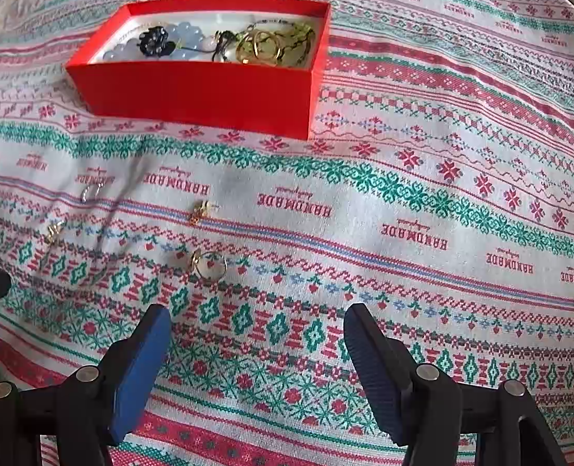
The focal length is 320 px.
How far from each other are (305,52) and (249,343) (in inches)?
6.99

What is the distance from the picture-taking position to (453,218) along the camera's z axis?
0.575 ft

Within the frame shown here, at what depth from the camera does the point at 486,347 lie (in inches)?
5.89

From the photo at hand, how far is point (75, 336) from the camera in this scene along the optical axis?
138 mm

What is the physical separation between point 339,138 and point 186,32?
0.14 metres

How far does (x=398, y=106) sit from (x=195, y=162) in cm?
15.1

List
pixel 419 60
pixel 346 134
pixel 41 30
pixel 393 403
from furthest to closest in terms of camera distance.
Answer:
pixel 41 30, pixel 419 60, pixel 346 134, pixel 393 403

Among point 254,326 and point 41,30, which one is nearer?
point 254,326

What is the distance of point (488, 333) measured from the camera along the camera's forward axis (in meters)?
0.15

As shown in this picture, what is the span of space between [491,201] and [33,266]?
0.31 m

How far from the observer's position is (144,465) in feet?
0.37

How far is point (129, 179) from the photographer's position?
0.19m

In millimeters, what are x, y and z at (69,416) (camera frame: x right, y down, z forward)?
(-50, 44, 53)

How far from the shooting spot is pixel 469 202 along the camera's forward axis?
180 millimetres

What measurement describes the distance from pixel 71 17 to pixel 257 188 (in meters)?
0.37

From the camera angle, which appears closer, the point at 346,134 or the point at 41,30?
the point at 346,134

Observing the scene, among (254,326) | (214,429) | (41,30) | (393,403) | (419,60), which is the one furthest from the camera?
(41,30)

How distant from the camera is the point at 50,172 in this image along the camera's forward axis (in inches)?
7.57

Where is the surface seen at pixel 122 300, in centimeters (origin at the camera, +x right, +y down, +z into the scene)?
(-8.8, 3.7, 15.5)

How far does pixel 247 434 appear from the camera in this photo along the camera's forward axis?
0.415 ft

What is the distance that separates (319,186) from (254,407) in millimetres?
119

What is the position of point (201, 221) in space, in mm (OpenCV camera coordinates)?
(-50, -6, 182)

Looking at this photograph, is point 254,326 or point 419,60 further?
point 419,60
